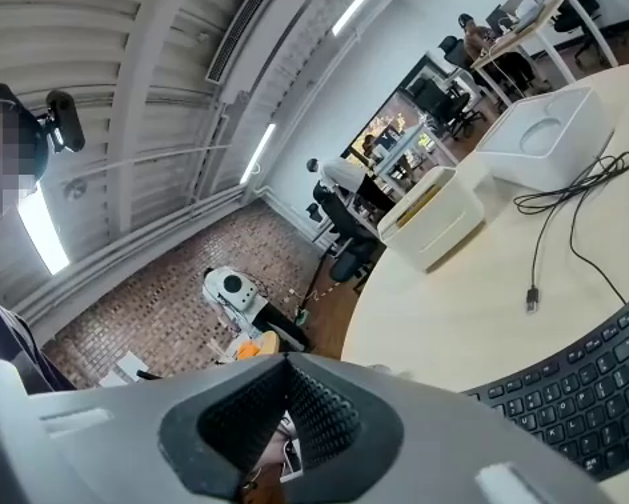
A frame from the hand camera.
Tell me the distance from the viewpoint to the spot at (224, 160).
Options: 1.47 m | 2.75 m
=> 2.75 m
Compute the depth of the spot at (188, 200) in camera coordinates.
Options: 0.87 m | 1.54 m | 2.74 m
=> 2.74 m
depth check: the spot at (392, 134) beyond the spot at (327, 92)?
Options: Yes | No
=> No
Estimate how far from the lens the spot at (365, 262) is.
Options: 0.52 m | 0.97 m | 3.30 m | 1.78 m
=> 1.78 m
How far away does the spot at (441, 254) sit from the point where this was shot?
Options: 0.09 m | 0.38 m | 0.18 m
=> 0.38 m
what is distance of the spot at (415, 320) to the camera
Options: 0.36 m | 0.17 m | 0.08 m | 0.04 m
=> 0.36 m
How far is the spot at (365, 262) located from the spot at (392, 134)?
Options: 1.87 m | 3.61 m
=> 1.87 m
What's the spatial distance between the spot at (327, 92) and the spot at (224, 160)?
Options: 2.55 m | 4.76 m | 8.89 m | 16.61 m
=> 2.55 m
